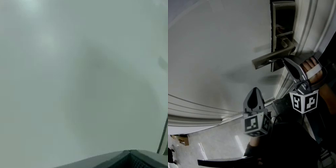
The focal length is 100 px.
**Question:** Where along the depth axis is the surface at (46, 39), counting from the camera?
[A] 239mm [B] 93mm [C] 384mm [D] 149mm
**Answer:** D

**Question:** Estimate the real-world distance between the surface at (46, 39) and the surface at (152, 105).
[A] 328mm [B] 196mm [C] 550mm
**Answer:** B

**Question:** Tell me the distance from the viewpoint to the surface at (152, 105).
[A] 313mm [B] 67mm [C] 145mm
**Answer:** C

**Question:** How far is the surface at (136, 108) from where the picture was taken?
[A] 81mm [B] 143mm
**Answer:** B

**Question:** Along the viewing direction, how far away is the surface at (126, 24)?
[A] 312mm [B] 166mm
**Answer:** B

**Question:** What depth does the camera see the surface at (123, 81) at?
[A] 148mm [B] 39mm [C] 76mm [D] 20mm
**Answer:** A

**Question:** In this picture, how far from the camera is the surface at (157, 51)?
[A] 21mm [B] 82mm [C] 41mm [D] 165mm
**Answer:** D

